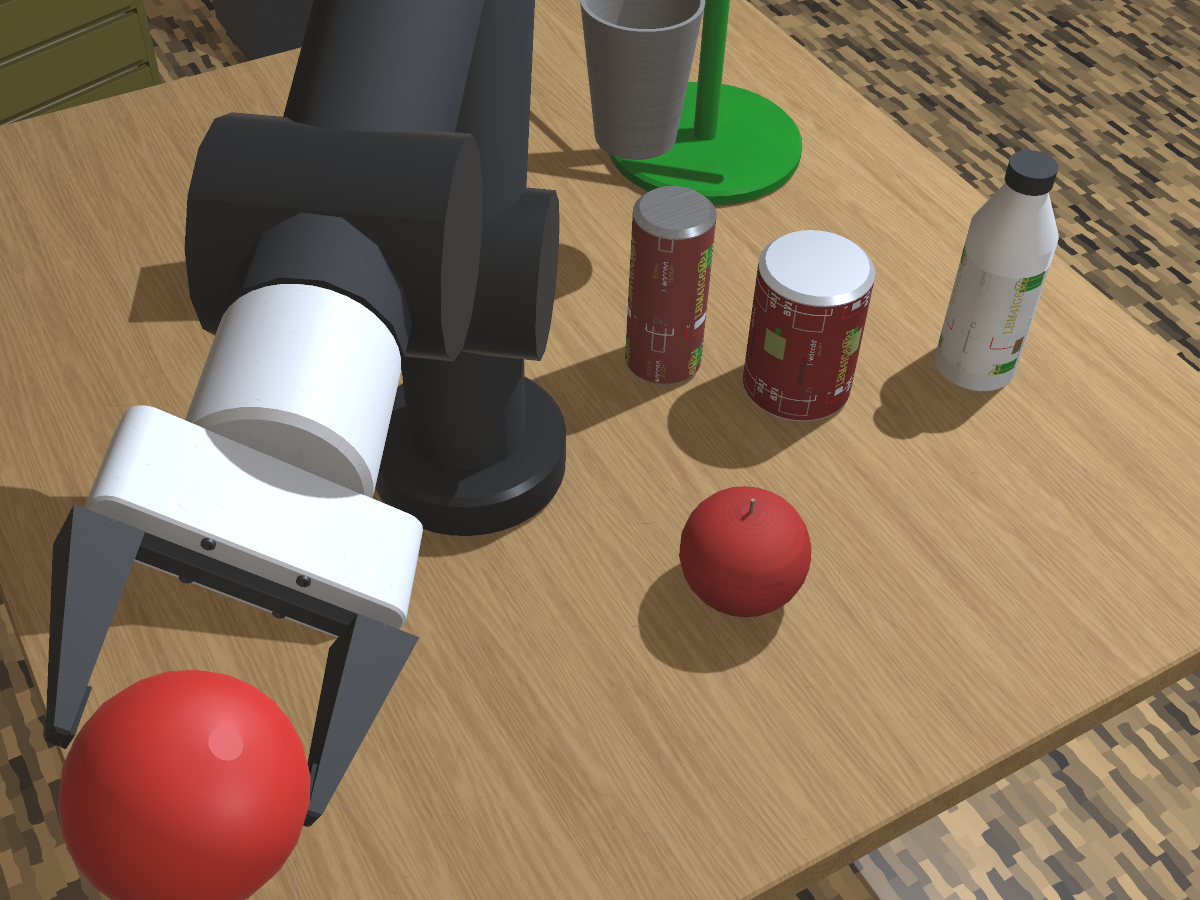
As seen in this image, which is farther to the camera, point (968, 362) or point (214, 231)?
point (968, 362)

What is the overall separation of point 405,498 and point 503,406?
8.5 cm

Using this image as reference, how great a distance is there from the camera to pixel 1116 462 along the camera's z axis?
3.122ft

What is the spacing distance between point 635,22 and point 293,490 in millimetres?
588

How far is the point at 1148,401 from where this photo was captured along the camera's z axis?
0.992 metres

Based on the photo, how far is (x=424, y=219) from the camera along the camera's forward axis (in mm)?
564

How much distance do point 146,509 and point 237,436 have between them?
0.154ft

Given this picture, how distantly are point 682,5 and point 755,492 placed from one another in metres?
0.350

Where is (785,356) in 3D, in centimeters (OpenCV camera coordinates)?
(11.9, -6.0, 92.7)

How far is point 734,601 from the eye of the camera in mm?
819

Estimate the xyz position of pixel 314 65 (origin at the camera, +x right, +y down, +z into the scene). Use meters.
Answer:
(-0.120, -0.162, 0.605)

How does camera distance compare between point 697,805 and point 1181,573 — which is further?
point 1181,573

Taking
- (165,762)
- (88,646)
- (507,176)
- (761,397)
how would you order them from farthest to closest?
(761,397), (507,176), (88,646), (165,762)

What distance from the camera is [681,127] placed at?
1.179 meters

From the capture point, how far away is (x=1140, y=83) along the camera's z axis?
237.9 centimetres

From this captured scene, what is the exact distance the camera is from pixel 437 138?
1.925 feet

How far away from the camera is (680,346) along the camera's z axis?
3.155 ft
